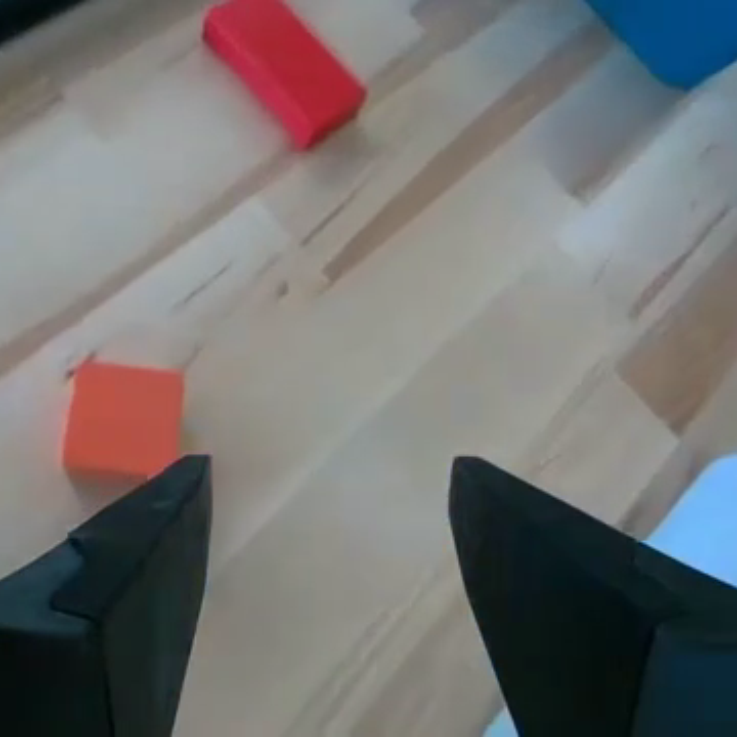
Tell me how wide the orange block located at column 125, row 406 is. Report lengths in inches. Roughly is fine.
approx. 1 inch
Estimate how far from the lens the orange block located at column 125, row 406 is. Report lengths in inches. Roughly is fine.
approx. 7 inches
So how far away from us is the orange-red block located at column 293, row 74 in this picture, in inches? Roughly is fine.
approx. 10 inches
